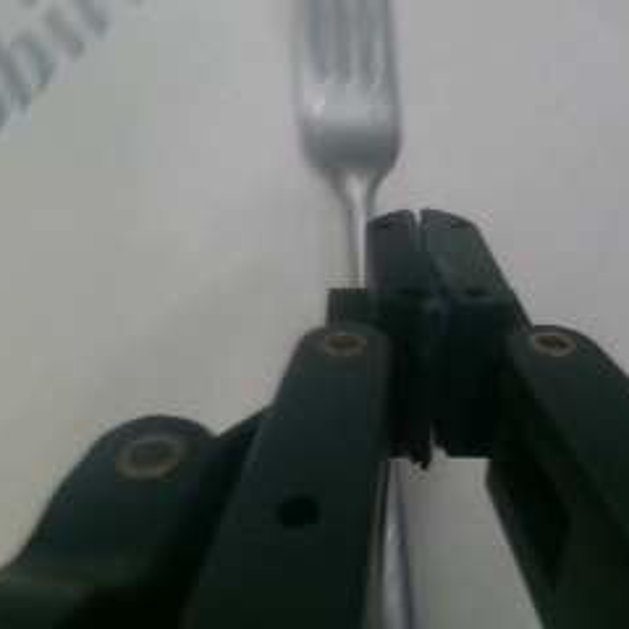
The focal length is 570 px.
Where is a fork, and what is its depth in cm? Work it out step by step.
Location: (352, 119)
Opposite edges: (302, 142), (399, 142)
Size in the image = 399 - 302 = 97 px
Actual size ~ 2.3 cm
Distance from the camera = focal length * actual size / size in the image = 570 * 2.3 / 97 = 13.5 cm
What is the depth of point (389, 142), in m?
0.135
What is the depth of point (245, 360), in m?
0.121
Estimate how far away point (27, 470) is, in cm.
10.9
